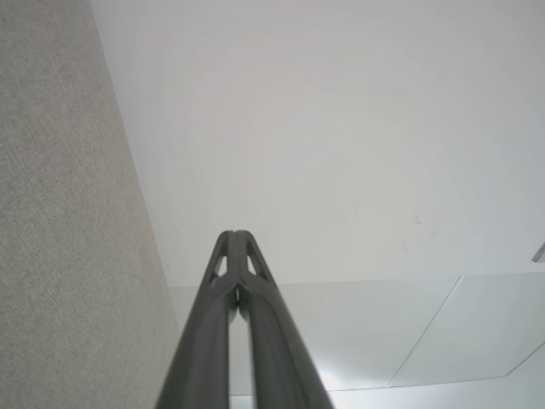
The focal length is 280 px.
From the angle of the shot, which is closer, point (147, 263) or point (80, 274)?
point (80, 274)

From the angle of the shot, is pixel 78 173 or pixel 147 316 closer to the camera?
pixel 78 173

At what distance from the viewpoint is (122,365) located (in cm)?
30.1

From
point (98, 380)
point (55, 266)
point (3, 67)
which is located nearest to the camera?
point (3, 67)

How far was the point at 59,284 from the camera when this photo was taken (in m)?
0.19

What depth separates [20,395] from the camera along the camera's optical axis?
154 mm

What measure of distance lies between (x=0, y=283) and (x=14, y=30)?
0.16 m

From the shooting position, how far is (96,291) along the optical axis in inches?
9.64

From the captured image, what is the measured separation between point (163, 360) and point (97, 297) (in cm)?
29.5

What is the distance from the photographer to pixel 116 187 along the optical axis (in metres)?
0.30

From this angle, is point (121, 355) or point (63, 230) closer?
point (63, 230)

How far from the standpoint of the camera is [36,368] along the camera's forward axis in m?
0.17

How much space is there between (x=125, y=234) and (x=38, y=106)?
0.18 m

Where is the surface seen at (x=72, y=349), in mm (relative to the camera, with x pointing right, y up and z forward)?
(-163, -120, 207)

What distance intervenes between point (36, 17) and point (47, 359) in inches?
9.99

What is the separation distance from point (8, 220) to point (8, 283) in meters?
0.04

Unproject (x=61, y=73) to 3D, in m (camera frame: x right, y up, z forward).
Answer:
(-0.176, 0.110, 0.204)

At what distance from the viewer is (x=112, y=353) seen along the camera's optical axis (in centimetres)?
27.5

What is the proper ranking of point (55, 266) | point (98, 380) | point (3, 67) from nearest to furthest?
point (3, 67) < point (55, 266) < point (98, 380)

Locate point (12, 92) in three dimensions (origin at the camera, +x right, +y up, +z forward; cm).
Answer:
(-16.7, 7.2, 15.1)

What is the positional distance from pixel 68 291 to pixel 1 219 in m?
0.09

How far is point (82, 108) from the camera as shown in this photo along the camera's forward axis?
23.7 centimetres

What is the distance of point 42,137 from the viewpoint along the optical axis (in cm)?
17.8
